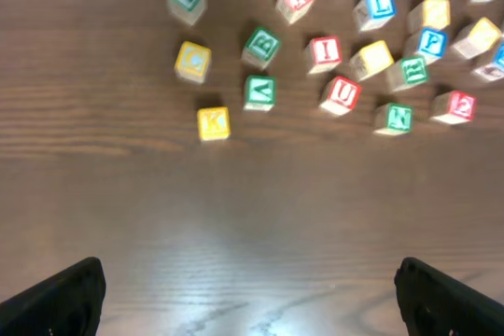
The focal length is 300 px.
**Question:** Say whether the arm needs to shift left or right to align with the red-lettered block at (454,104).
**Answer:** right

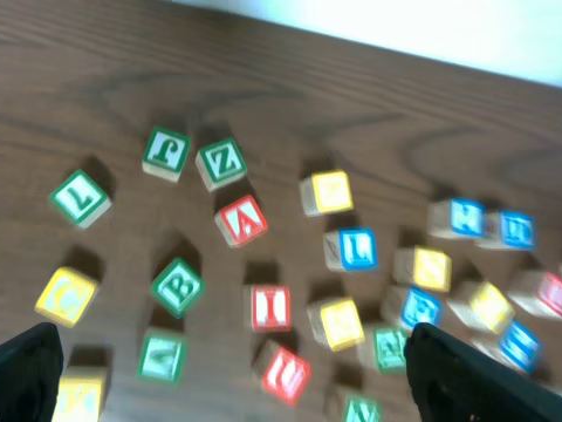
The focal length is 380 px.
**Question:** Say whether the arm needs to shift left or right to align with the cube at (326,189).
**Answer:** right

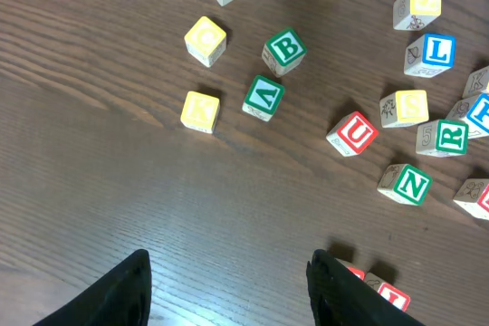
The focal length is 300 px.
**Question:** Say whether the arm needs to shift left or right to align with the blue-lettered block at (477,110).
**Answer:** right

